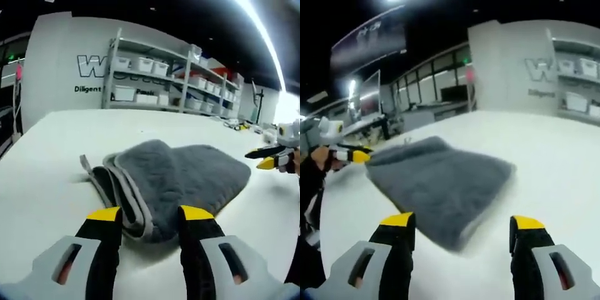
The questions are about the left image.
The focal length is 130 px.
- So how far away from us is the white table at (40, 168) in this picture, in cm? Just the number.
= 20.2
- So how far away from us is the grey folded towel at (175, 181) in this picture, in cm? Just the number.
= 17.3
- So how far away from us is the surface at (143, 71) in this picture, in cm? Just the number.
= 195.2
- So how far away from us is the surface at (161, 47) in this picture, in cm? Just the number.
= 240.1
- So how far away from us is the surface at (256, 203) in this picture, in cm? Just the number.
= 18.9
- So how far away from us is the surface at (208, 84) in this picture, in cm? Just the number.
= 278.2
